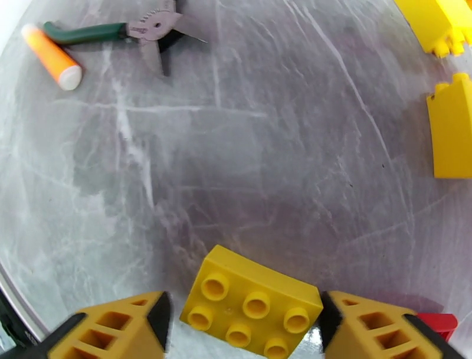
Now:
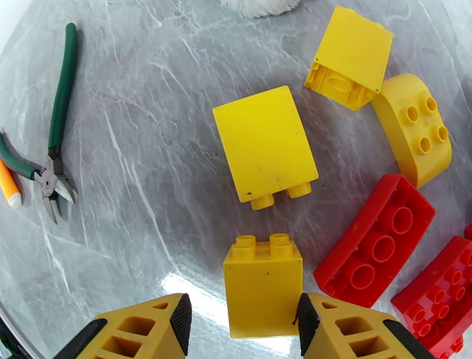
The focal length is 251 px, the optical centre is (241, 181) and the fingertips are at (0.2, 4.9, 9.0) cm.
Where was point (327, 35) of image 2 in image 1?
out of view
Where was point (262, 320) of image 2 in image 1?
out of view
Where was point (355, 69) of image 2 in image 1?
out of view
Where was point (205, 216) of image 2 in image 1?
[395, 63]
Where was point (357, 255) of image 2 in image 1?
out of view
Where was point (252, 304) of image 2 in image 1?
out of view
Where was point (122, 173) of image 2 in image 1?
[291, 15]
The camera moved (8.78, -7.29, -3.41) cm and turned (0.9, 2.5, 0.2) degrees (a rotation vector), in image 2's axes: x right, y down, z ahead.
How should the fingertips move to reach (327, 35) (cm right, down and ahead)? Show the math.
Same point in image 1: out of view, so can't triangulate
Depth by eye ≈ 9.0 cm
Right of the camera ≈ 3.8 cm
Down from the camera ≈ -6.4 cm
From the fingertips = (right, down, depth) - fingertips = (3.8, -6.4, 9.0) - (0.2, 4.9, 9.0) = (3.6, -11.3, 0.0) cm
Between the fingers? no
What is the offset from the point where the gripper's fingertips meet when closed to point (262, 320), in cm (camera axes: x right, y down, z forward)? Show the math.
Same point in image 1: out of view, so can't triangulate
Depth by eye ≈ 9.4 cm
Right of the camera ≈ 0.9 cm
Down from the camera ≈ 6.0 cm
From the fingertips = (right, down, depth) - fingertips = (0.9, 6.0, 9.4) - (0.2, 4.9, 9.0) = (0.7, 1.1, 0.4) cm
Between the fingers? maybe
